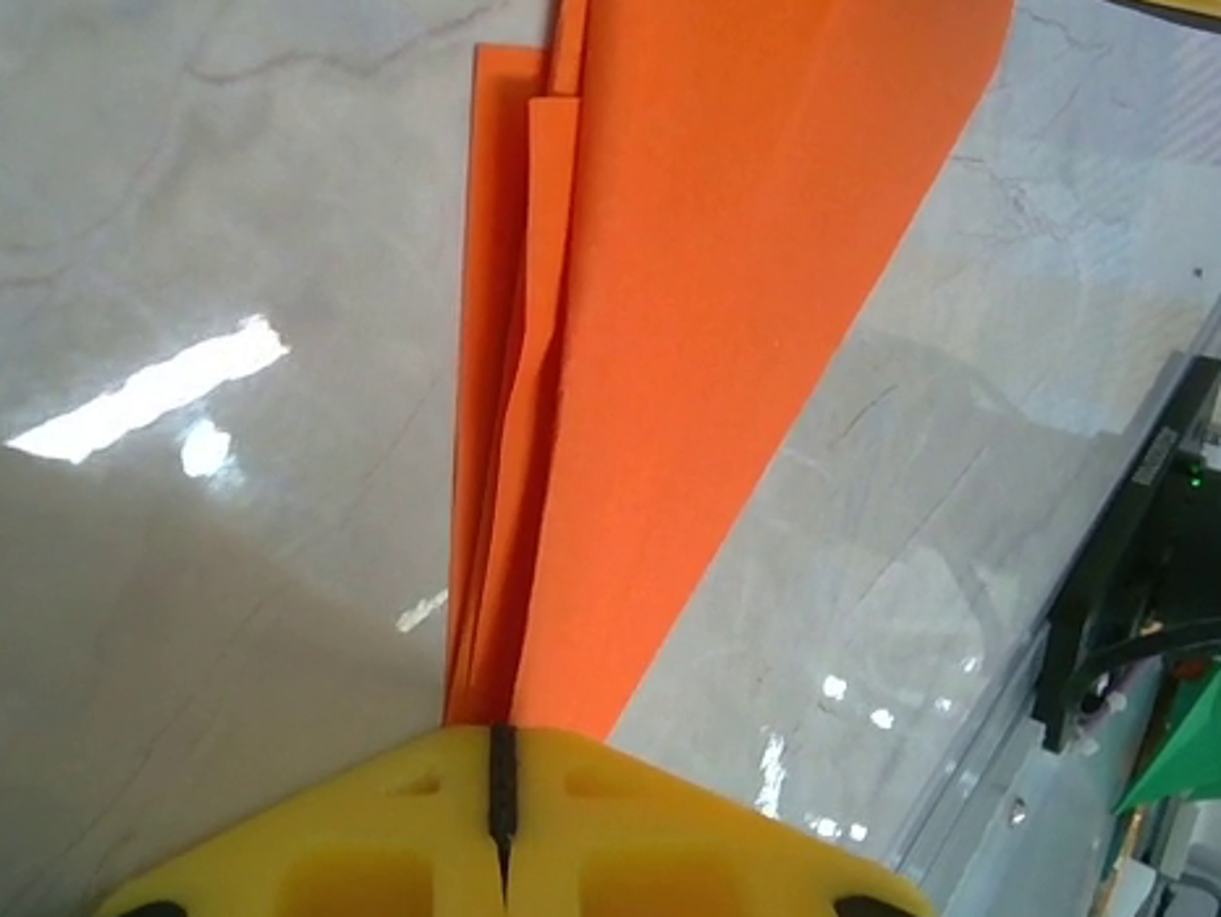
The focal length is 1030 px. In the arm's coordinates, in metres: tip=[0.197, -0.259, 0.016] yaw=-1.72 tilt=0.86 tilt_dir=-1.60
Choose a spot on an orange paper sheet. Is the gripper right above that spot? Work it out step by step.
Orange paper sheet: pixel (700, 174)
Where the gripper would land: (475, 771)
Offset right in the image ≈ 0.029 m
Offset up in the image ≈ 0.052 m
Image right, in the arm's axes = (cos(yaw), sin(yaw)) = (cos(-1.72), sin(-1.72)) = (-0.149, -0.989)
Image up, in the arm's axes = (-sin(yaw), cos(yaw)) = (0.989, -0.149)
Move = offset right * image right + offset up * image up = 0.029 * (-0.149, -0.989) + 0.052 * (0.989, -0.149) = (0.047, -0.036) m
Goal = tip + move = (0.197, -0.259) + (0.047, -0.036) = (0.244, -0.295) m
Distance to move = sqrt(0.047^2 + (-0.036)^2) = 0.059 m
Lined up (within 0.02 m)? 0.059 >= 0.02, so no
